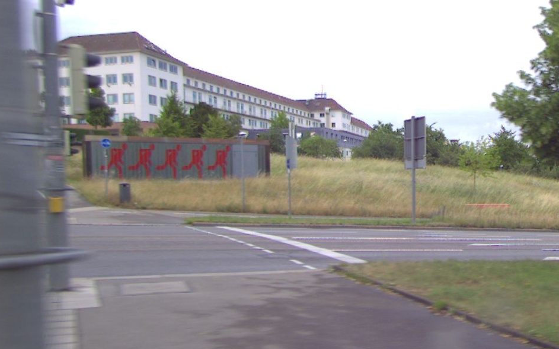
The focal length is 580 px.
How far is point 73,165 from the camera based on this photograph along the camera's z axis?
47805 millimetres

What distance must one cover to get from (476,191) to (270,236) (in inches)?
1159

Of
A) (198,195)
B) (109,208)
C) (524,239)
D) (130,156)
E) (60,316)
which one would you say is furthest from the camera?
(130,156)

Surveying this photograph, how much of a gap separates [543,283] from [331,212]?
22.6 metres

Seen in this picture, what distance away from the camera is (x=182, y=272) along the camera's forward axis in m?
9.06

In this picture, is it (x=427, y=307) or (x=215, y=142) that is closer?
(x=427, y=307)

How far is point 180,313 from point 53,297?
5.49 feet

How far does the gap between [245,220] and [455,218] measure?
1062 centimetres

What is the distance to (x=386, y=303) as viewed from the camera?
23.3 feet

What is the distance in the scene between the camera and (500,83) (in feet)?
34.7

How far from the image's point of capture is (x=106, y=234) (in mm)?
14227

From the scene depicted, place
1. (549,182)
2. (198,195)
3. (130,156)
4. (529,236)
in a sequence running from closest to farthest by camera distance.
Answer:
(529,236) < (198,195) < (130,156) < (549,182)

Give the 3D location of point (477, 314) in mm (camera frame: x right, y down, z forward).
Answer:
(2200, 1502, 6175)

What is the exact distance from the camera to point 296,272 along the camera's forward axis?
362 inches

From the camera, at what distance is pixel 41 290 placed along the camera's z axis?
25.2ft

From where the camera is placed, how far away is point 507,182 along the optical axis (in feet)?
149

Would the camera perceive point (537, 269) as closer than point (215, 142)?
Yes

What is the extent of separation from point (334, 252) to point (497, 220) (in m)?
18.6

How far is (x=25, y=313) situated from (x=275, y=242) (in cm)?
762

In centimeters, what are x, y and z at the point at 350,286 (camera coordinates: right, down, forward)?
(99, 148, 798)

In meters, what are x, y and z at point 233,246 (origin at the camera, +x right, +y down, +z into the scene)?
(-0.92, 1.48, 12.81)

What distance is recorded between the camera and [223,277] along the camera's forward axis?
28.9 feet

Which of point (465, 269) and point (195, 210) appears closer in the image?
point (465, 269)
